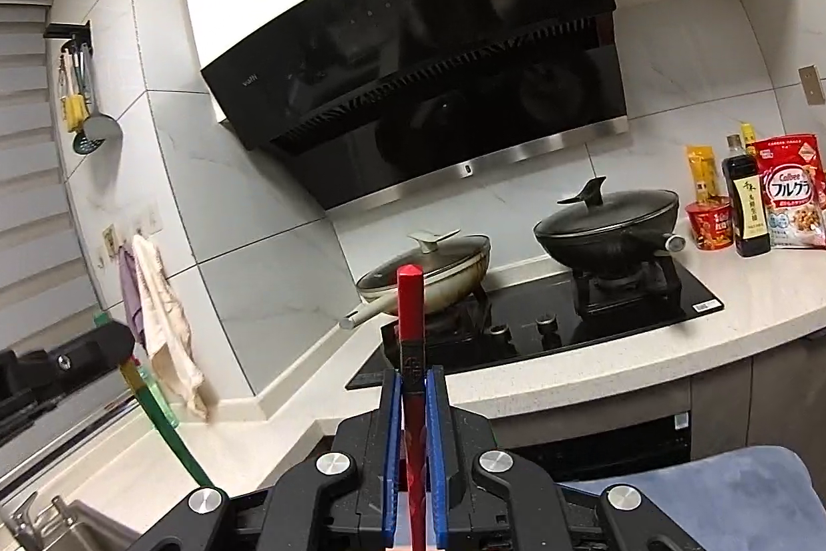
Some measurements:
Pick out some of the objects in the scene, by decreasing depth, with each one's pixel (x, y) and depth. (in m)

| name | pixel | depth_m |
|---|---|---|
| black gas stove | [566, 310] | 0.831 |
| white towel | [166, 328] | 0.775 |
| dark soy sauce bottle | [751, 236] | 0.682 |
| black wok | [609, 236] | 0.676 |
| metal ladle | [98, 127] | 0.671 |

